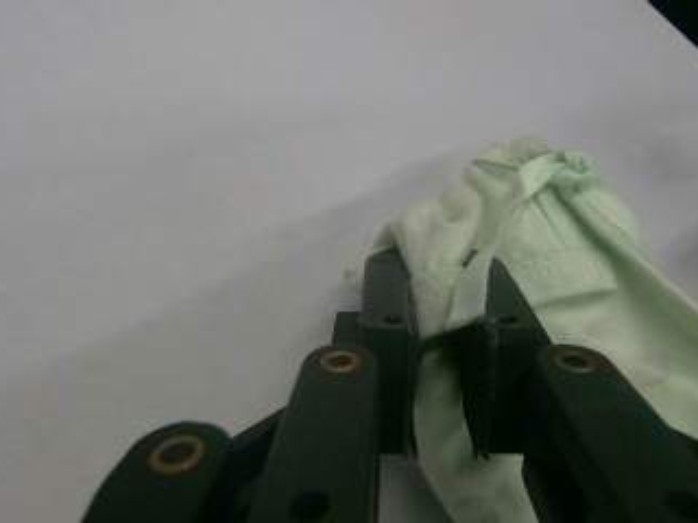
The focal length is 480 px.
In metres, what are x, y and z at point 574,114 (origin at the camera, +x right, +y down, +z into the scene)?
(0.106, -0.069, 0.214)

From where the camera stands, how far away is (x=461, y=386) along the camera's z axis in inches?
3.42

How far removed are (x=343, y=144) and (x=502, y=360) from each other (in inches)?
4.06

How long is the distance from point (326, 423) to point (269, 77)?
0.445ft

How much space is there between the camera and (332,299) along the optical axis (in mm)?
120

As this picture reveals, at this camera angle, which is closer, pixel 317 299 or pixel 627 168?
pixel 317 299

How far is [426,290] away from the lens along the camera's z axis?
0.090 metres

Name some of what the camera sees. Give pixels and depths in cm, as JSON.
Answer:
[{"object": "crumpled pale green garment", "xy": [574, 251], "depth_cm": 9.4}]

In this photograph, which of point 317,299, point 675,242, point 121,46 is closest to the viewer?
point 317,299

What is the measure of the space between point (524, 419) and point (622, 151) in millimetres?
186

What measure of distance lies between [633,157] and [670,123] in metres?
0.057

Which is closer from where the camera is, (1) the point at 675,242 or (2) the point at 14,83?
(2) the point at 14,83

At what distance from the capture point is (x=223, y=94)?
0.153 meters

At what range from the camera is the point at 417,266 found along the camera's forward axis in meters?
0.093

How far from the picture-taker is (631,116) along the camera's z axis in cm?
23.0

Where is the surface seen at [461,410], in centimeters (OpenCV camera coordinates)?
(2.1, 2.7, 8.5)

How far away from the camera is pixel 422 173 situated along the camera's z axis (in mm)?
161

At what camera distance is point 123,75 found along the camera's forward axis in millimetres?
145
